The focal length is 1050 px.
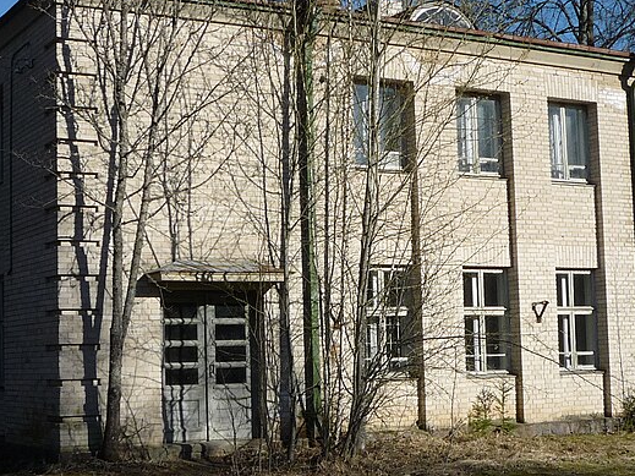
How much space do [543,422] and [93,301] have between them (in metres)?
7.69

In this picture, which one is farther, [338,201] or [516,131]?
[516,131]

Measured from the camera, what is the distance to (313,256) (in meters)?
14.9

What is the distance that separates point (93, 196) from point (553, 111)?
835 centimetres

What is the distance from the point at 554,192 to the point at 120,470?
8799mm

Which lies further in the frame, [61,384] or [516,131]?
[516,131]

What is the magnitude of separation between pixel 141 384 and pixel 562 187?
8.05 m

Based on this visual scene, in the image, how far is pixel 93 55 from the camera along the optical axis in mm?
14706

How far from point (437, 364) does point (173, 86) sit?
5.84 metres

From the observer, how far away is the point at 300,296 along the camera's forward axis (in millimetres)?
15483

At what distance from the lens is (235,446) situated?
43.2 feet

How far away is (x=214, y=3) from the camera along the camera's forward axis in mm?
14892

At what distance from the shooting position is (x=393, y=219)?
49.4ft

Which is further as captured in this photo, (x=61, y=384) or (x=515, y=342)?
(x=515, y=342)

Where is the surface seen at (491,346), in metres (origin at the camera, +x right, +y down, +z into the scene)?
(2.89, 1.81, 17.37)

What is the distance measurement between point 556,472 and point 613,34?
1892 centimetres

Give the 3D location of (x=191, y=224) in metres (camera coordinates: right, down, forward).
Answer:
(-1.80, -0.19, 15.00)

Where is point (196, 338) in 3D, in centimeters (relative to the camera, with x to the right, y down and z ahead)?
(-175, 145, 1515)

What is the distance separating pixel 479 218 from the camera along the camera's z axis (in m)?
17.0

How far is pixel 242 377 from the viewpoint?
15.4 metres

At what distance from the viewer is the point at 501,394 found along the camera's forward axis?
17012 mm
